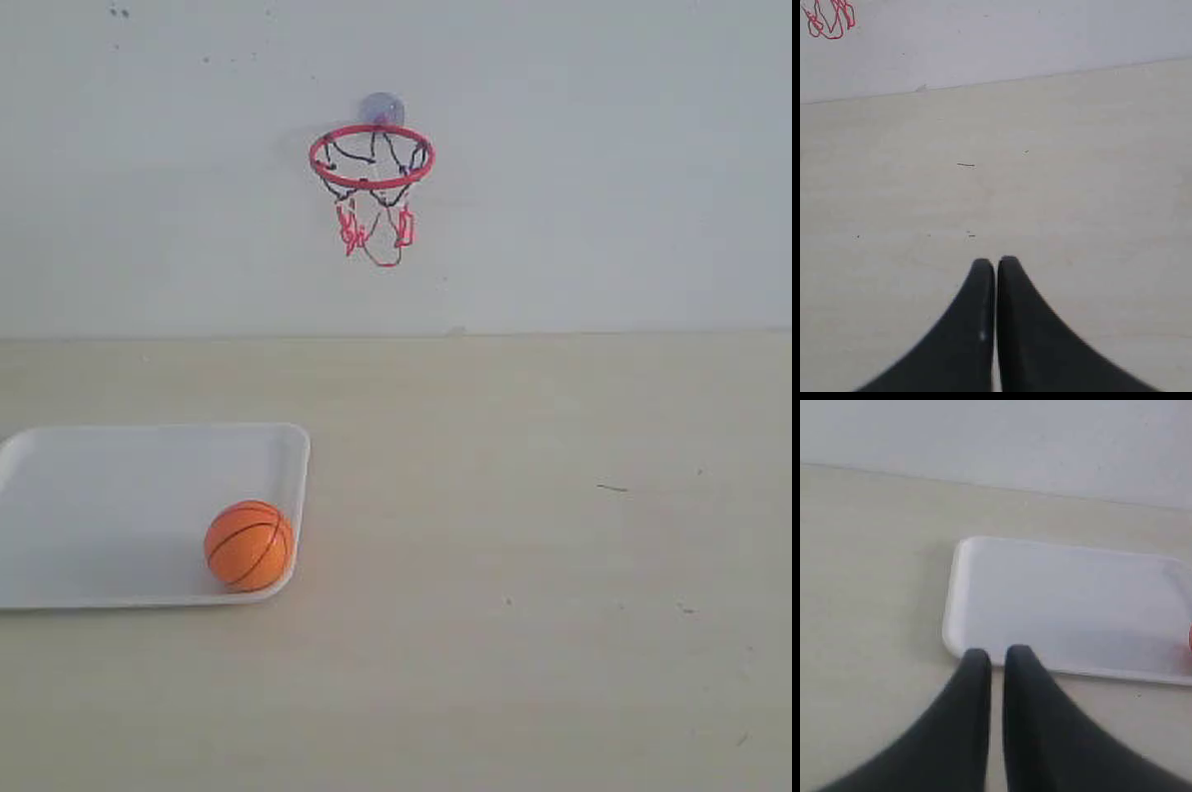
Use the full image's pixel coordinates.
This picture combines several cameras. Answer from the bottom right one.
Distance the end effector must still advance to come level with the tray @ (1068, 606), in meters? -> around 0.320 m
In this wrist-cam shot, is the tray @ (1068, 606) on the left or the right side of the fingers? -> right
